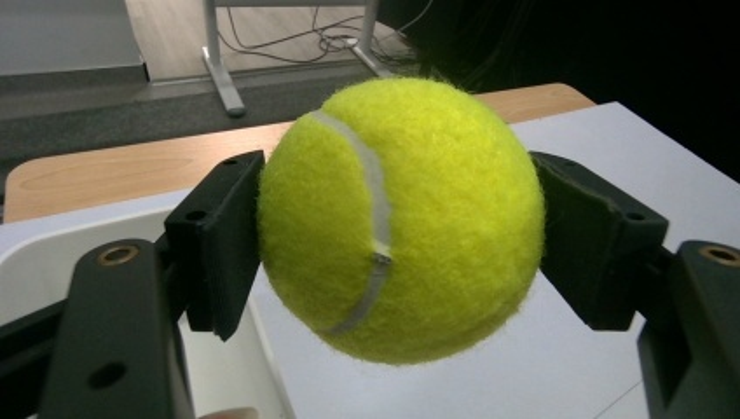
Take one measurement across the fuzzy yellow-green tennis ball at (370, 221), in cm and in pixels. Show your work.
True span ≈ 6.6 cm
Edge pixels: (259, 221), (543, 221)
Span in pixels = 543 - 259 = 284 px
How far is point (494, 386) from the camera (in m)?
0.262
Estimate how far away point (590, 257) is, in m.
0.082
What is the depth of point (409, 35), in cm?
208.4
